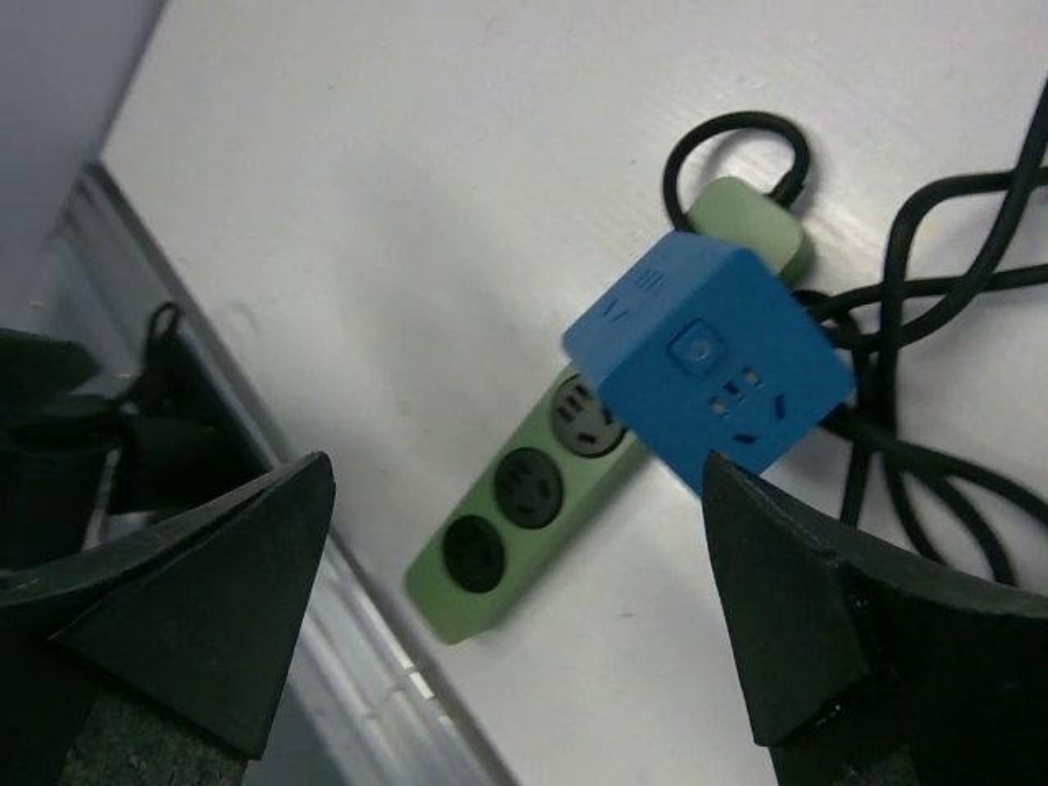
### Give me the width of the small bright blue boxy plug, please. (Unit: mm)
78 mm

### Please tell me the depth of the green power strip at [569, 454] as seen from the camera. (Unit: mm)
282 mm

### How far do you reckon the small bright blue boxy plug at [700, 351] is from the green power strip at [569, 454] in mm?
114 mm

